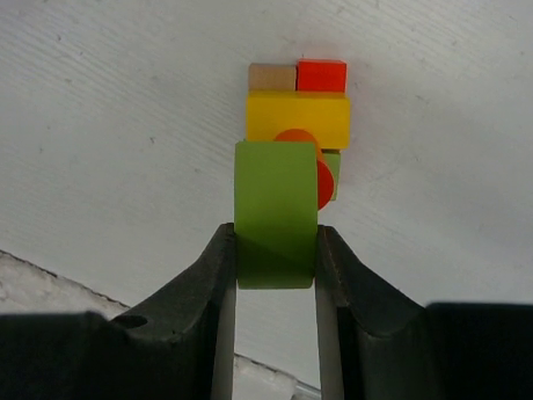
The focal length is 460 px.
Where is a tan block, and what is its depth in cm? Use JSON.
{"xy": [270, 77], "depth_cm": 23.2}
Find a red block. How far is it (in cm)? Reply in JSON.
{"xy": [321, 75], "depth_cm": 23.3}
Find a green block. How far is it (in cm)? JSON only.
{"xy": [275, 215], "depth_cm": 13.5}
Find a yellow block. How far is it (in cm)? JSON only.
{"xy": [298, 117], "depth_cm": 21.6}
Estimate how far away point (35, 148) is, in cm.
26.5
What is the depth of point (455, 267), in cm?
29.3
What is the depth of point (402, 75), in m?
0.256
